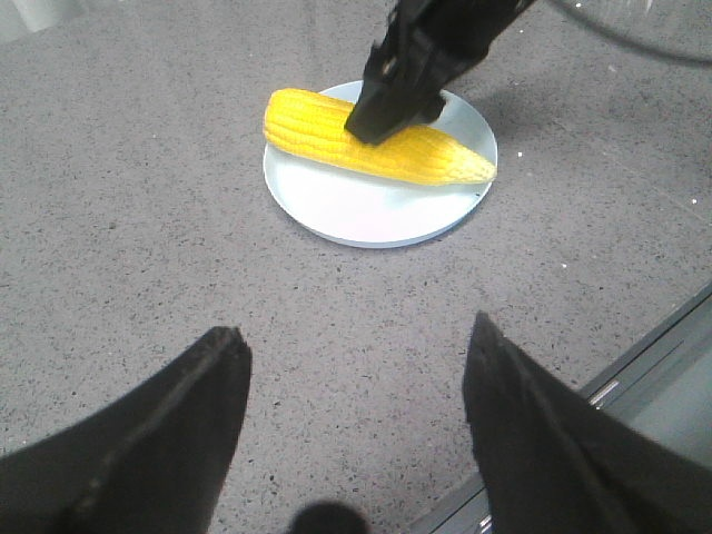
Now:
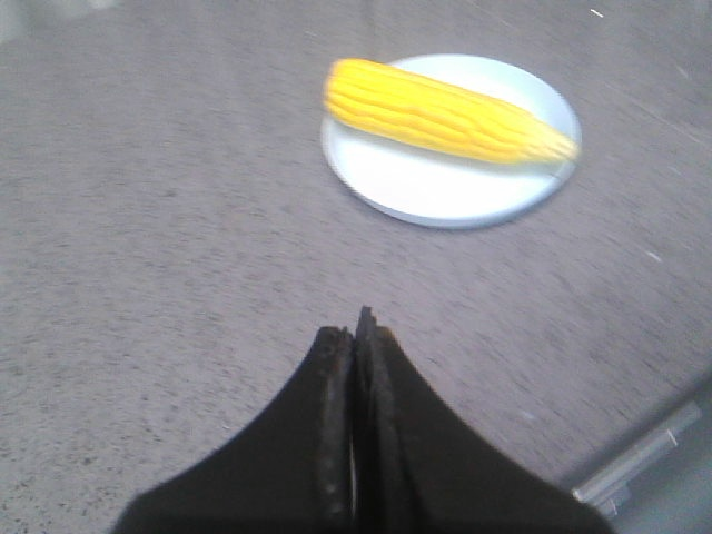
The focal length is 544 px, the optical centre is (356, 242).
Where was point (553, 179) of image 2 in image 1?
[476, 198]
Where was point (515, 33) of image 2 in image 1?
hidden
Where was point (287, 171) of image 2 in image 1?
[228, 198]
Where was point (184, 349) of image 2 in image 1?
[131, 381]
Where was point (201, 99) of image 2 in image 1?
[142, 126]
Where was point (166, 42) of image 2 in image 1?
[105, 67]
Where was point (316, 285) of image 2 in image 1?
[258, 310]
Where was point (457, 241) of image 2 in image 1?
[390, 261]
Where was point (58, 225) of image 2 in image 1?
[2, 262]
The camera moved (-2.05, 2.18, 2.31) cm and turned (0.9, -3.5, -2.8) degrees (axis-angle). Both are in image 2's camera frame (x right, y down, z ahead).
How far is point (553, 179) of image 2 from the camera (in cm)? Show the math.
In image 1: (476, 198)
Lens distortion: small
Without the rotation = (476, 198) rotated by (-0.9, 3.5, 2.8) degrees = (513, 213)
Disparity in x = 513 - 553 = -40 px
Pixels from centre = 513 - 356 = 157 px
Depth = (focal length · move right - pixels from centre · move ahead) / disparity = (544 · (-2.05) - 157 · 2.31) / (-40) = (-1115.2 - 362.67) / (-40) = -1477.87 / (-40) = 36.9 cm
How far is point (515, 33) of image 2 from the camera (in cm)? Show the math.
In image 1: hidden, so can't triangulate
Estimated depth ≈ 52.1 cm
